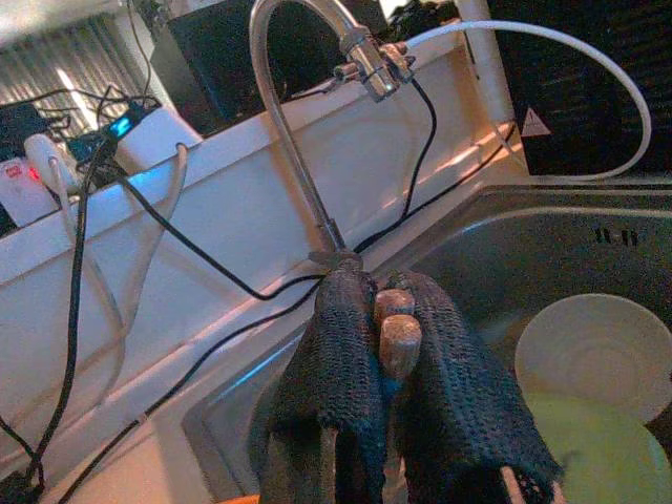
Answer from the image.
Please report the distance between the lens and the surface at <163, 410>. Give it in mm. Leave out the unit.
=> 477
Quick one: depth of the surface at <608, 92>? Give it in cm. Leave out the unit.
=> 47
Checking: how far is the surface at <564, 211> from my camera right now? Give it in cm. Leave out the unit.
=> 52
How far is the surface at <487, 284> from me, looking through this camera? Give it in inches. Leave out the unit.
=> 23
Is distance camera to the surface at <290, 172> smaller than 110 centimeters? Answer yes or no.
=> Yes.
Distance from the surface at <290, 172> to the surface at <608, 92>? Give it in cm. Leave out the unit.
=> 37
